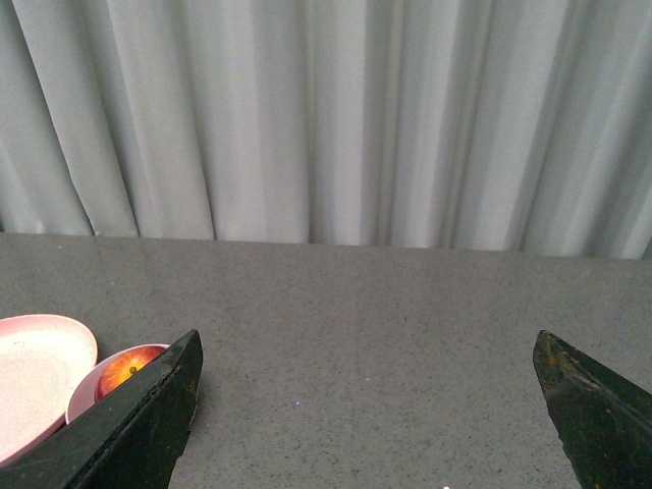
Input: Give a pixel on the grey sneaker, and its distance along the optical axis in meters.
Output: not in view
Input: what is distance of the spot at (401, 39) to the camera
Measure in meters. Just the number.
Output: 0.592
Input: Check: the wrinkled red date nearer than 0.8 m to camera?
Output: not visible
Input: the depth at the spot at (330, 379)? Measure in meters. Just the number.
Output: 0.461
Input: Give the pixel coordinates of an apple.
Output: (127, 365)
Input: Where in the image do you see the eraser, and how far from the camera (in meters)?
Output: not in the image
